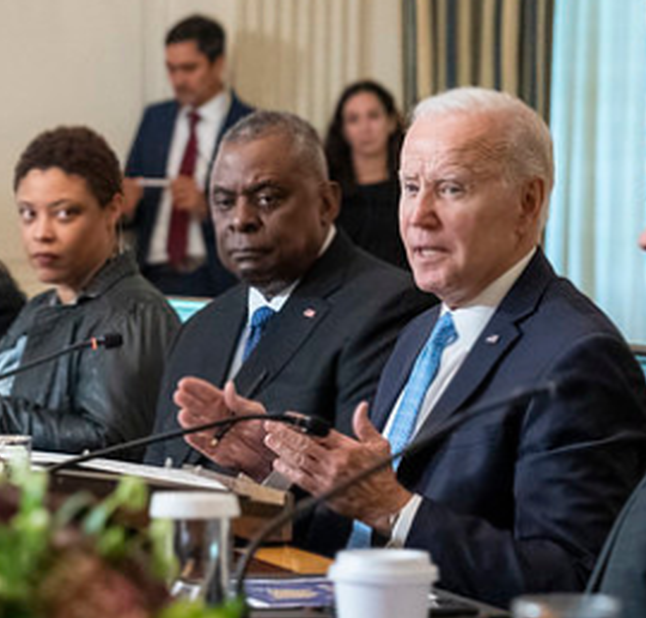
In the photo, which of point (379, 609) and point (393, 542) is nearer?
point (379, 609)

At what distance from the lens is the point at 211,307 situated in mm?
4639

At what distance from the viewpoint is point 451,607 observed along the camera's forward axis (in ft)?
8.39

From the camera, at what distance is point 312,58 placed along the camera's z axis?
7.94 m

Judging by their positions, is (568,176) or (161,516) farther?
(568,176)

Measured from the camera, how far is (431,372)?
359 centimetres

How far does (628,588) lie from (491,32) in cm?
552

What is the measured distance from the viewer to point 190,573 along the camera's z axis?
2.10m

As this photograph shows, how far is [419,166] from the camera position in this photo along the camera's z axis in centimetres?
366

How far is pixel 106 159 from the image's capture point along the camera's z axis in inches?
209

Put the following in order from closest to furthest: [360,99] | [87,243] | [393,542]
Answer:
[393,542] < [87,243] < [360,99]

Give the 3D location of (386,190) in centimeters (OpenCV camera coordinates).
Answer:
(20, -38, 731)

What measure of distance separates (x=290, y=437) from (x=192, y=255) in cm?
461

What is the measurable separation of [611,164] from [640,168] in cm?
10

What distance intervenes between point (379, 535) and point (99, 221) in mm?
2101

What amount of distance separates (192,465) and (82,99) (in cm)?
381

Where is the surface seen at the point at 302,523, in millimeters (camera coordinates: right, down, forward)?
(-32, 341, 3636)

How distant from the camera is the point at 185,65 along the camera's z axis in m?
7.59

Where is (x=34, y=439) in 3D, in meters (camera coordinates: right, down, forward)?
(-0.61, 0.28, 4.85)

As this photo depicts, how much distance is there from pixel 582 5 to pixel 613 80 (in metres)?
0.29

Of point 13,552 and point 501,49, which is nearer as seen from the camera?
point 13,552

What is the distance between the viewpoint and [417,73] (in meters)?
7.94

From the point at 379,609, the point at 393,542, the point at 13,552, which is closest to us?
the point at 13,552
